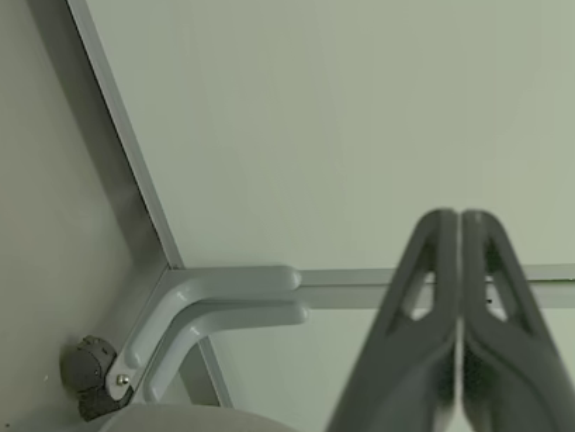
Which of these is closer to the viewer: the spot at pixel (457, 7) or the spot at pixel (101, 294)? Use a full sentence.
Of the spot at pixel (101, 294) and the spot at pixel (457, 7), the one nearer the lens is the spot at pixel (457, 7).
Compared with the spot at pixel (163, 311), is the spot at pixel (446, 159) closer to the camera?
yep
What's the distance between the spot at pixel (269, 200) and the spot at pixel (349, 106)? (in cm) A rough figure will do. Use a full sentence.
The vector from the spot at pixel (269, 200) to the spot at pixel (349, 106) has a length of 17 cm.
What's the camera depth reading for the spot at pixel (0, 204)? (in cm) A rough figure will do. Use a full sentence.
The spot at pixel (0, 204) appears at a camera distance of 78 cm.
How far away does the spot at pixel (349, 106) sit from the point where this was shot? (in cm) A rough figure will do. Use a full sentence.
The camera's distance to the spot at pixel (349, 106) comes out to 78 cm.
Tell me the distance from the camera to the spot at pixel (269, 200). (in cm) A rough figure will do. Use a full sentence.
The camera is separated from the spot at pixel (269, 200) by 89 cm.
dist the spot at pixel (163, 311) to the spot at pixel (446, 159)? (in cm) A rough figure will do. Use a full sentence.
The distance from the spot at pixel (163, 311) to the spot at pixel (446, 159) is 42 cm.
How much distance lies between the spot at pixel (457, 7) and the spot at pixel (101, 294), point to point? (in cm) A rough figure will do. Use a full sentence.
The actual distance between the spot at pixel (457, 7) and the spot at pixel (101, 294) is close to 57 cm.
